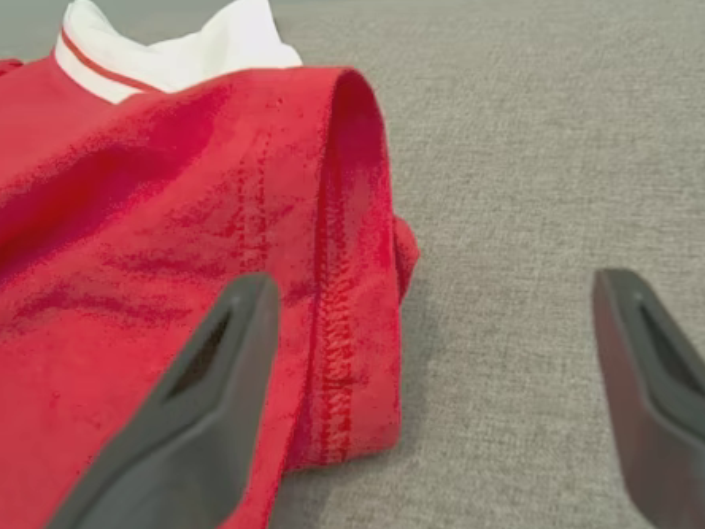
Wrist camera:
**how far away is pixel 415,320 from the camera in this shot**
8.7 inches

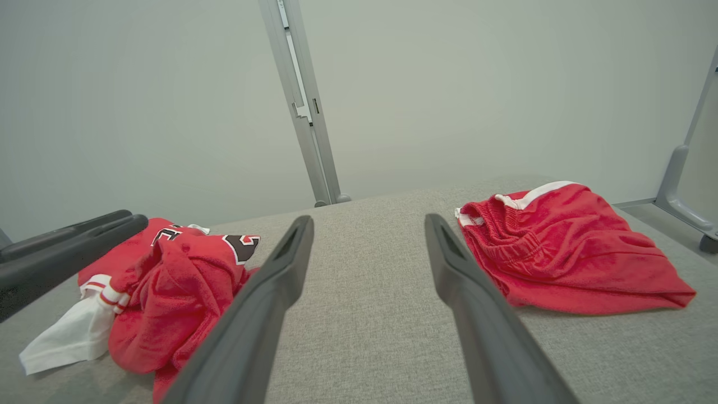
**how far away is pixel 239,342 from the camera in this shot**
2.4 inches

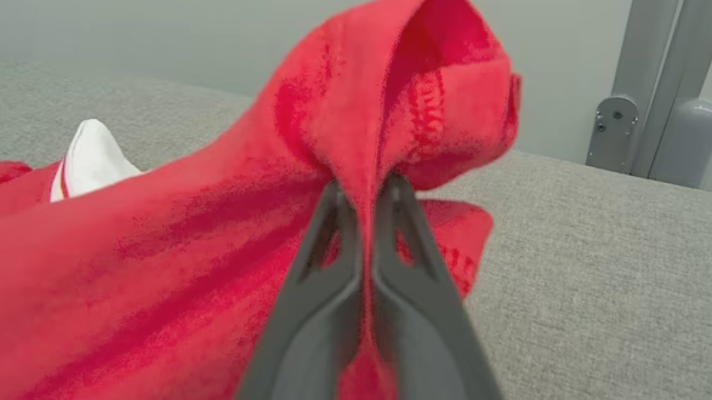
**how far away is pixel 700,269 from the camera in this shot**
9.8 inches

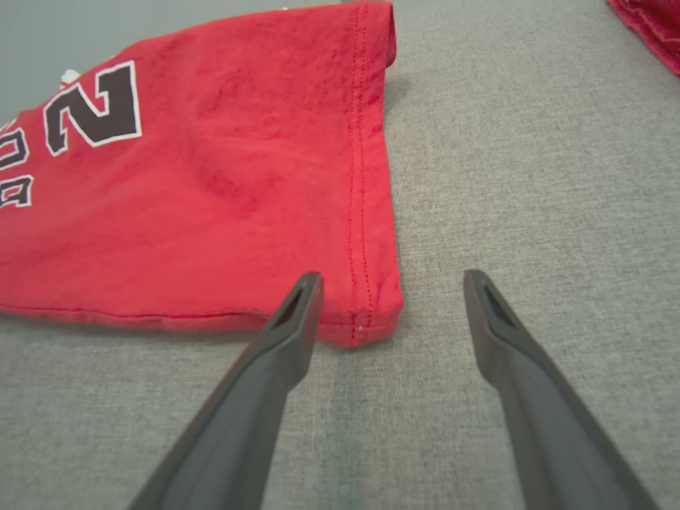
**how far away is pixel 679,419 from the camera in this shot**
3.3 inches

